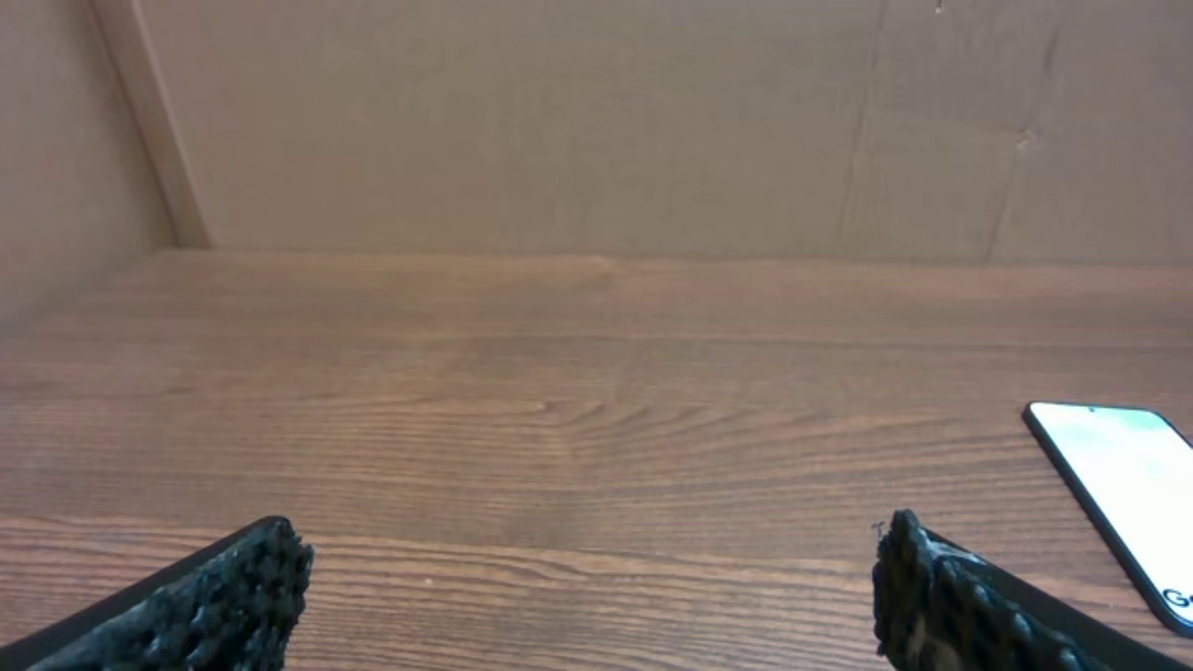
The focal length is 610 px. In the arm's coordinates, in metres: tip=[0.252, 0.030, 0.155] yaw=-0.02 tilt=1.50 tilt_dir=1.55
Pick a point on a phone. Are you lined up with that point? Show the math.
Phone: at (1115, 448)
Going straight down, the gripper lands: below the image
Gap right in the image ≈ 0.296 m
Gap up in the image ≈ 0.200 m
Image right, in the arm's axes = (cos(yaw), sin(yaw)) = (cos(-0.02), sin(-0.02)) = (1.000, -0.020)
Image up, in the arm's axes = (-sin(yaw), cos(yaw)) = (0.020, 1.000)
Move = gap right · image right + gap up · image up = 0.296 · (1.000, -0.020) + 0.200 · (0.020, 1.000) = (0.300, 0.194) m
New position = tip + move = (0.252, 0.030) + (0.300, 0.194) = (0.552, 0.224) m
Length of the move = √(0.300² + 0.194²) = 0.357 m
Lined up (within 0.02 m)? 0.357 ≥ 0.02, so no
